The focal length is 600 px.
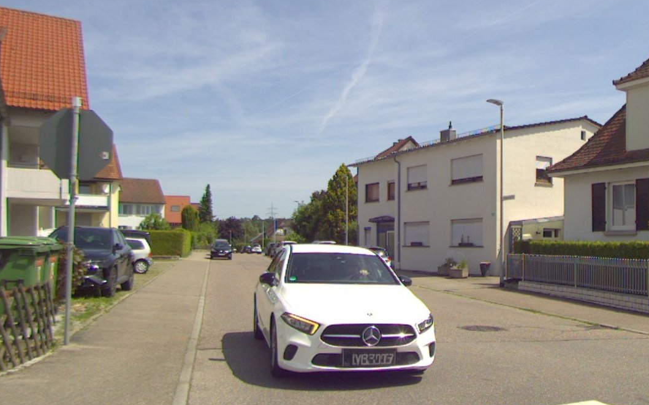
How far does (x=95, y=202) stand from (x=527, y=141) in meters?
40.5

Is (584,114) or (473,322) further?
(584,114)

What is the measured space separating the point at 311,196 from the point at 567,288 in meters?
47.6

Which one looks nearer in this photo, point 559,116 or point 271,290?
point 271,290

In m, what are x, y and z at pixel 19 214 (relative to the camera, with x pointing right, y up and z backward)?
(-13.89, -0.61, -29.90)

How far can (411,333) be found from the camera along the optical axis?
6249mm

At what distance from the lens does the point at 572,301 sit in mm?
14619

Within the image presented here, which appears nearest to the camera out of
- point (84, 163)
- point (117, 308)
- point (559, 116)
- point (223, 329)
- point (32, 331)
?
point (32, 331)

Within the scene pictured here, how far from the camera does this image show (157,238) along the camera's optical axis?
156 feet

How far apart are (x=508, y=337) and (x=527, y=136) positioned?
20.5m

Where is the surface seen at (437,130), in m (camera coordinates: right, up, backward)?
(6.62, 4.05, -34.87)

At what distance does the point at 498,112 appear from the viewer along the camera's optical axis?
20724 mm

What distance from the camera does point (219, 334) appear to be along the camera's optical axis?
9.35m

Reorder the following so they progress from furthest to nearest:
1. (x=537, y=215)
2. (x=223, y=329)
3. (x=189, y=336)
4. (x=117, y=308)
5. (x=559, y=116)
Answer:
(x=559, y=116) > (x=537, y=215) > (x=117, y=308) > (x=223, y=329) > (x=189, y=336)

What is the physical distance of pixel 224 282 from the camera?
21425 mm

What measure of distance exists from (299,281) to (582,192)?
56.1 feet

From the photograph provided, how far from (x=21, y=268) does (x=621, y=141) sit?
723 inches

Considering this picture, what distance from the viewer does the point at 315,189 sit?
6315cm

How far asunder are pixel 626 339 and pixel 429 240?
71.1ft

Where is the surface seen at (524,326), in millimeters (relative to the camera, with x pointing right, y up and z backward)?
(3625, -2170, -10506)

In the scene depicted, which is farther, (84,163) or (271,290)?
(84,163)

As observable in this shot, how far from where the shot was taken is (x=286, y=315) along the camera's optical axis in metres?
6.35

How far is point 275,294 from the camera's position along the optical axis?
6753mm
